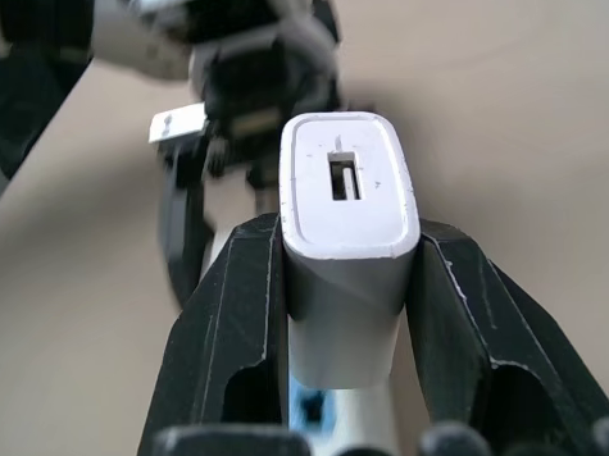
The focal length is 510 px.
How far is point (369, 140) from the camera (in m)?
0.10
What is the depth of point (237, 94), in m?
0.19
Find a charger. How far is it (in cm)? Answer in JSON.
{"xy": [350, 226], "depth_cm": 8.3}
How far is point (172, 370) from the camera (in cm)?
5.9
